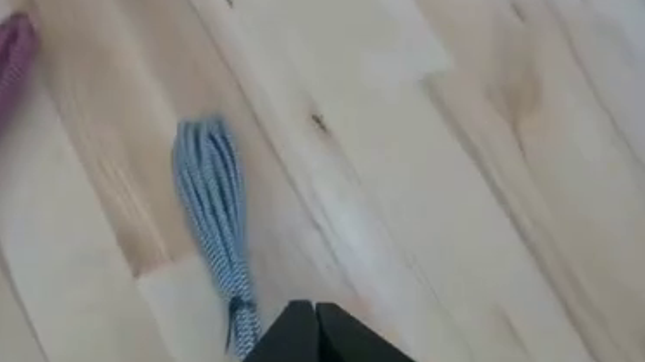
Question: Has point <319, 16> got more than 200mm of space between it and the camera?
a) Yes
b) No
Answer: a

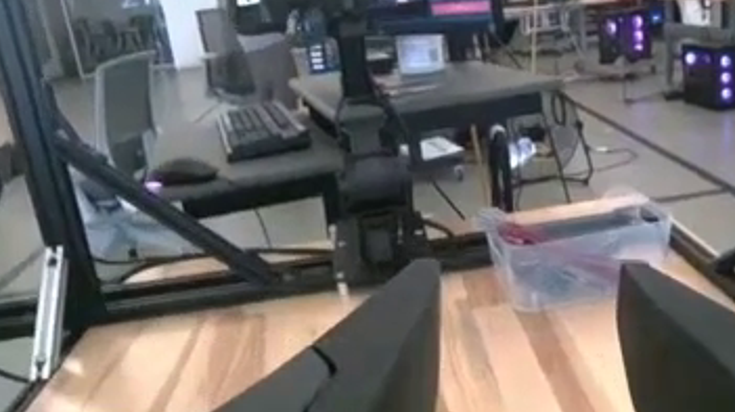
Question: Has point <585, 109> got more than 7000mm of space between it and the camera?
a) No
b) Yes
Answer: a

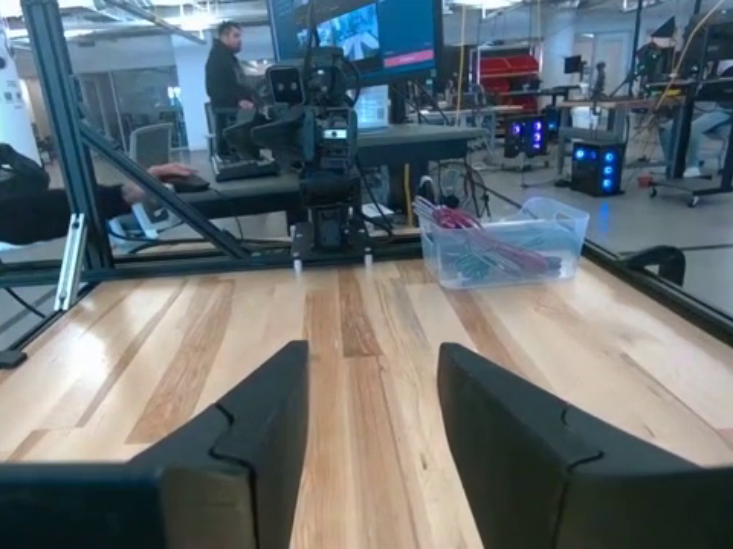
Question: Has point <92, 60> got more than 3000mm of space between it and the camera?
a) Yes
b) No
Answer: a

